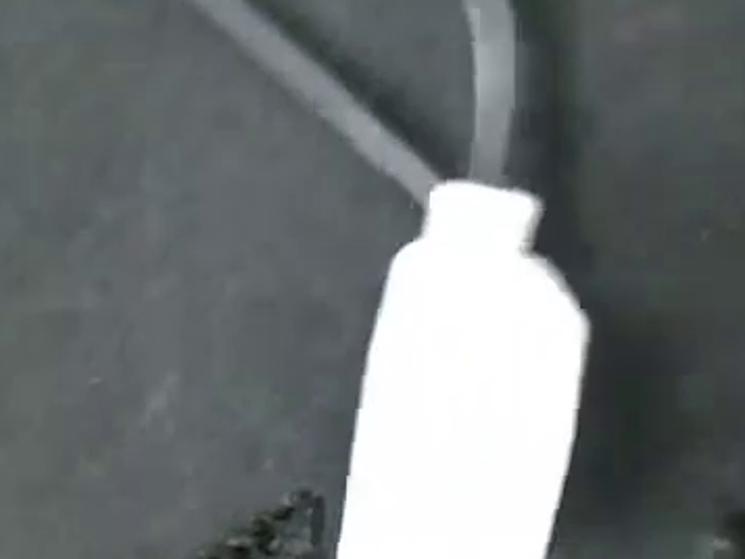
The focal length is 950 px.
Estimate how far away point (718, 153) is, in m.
0.108
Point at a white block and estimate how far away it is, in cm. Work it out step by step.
Location: (455, 474)
Opposite edges: (353, 444), (563, 479)
Size in the image = √((563 - 353)² + (479 - 444)²) = 213 px
Real size ≈ 2.2 cm
Distance = focal length × real size / size in the image = 950 × 2.2 / 213 = 9.8 cm
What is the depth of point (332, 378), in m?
0.121
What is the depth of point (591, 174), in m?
0.110
